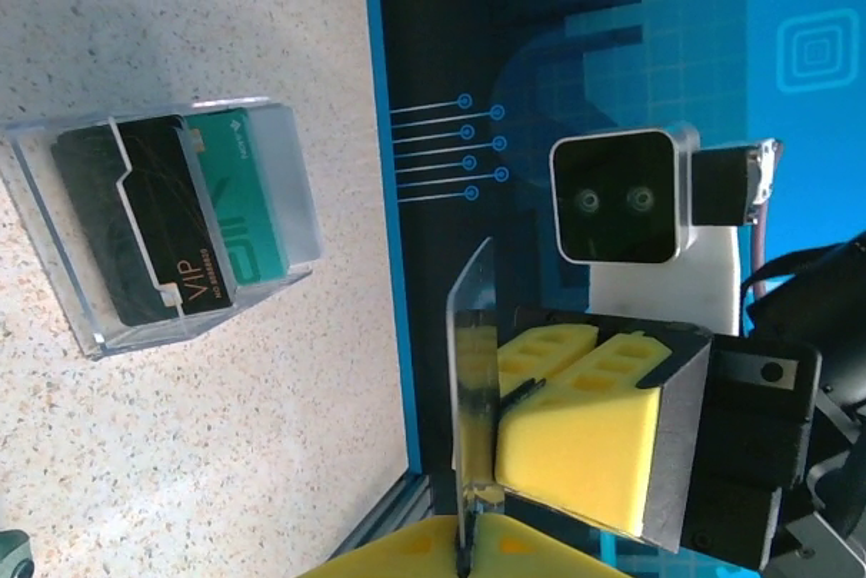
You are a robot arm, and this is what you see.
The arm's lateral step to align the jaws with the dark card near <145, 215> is 14.6 cm left.
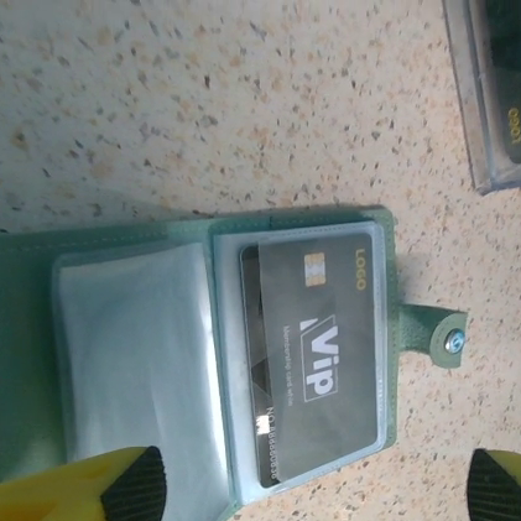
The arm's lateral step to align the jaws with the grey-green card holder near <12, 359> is 8.1 cm left.
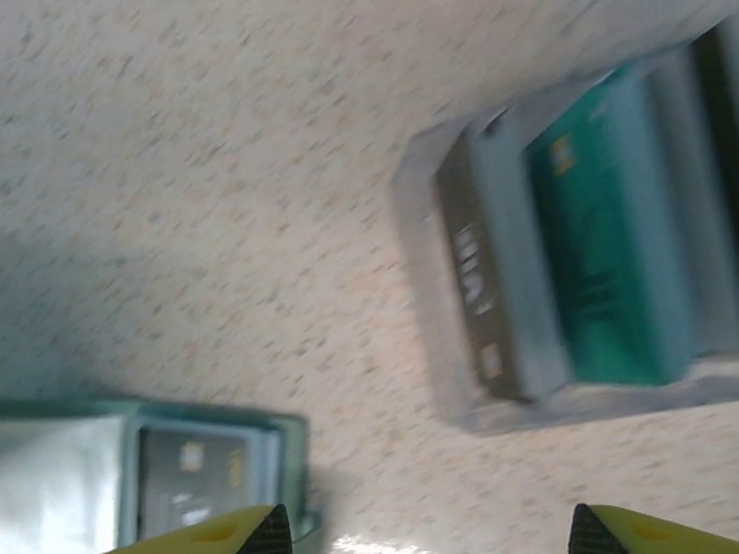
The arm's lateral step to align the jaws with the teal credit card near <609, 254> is 5.3 cm right.
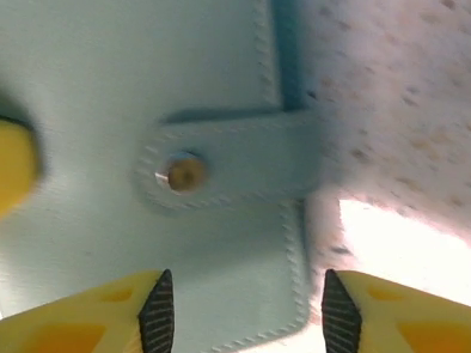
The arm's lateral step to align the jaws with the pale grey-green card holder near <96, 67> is 3.2 cm left.
